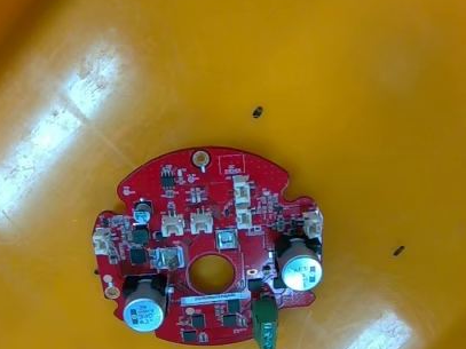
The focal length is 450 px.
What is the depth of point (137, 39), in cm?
17.0
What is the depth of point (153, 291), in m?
0.176
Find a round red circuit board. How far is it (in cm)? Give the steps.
Pixel: (207, 245)
Edges: (91, 237), (322, 254)
Size in pixels = √((322 - 91)² + (254 - 237)²) = 232 px
Actual size ≈ 8.9 cm
Distance = focal length × actual size / size in pixels = 450 × 8.9 / 232 = 17.3 cm
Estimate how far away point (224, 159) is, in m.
0.168
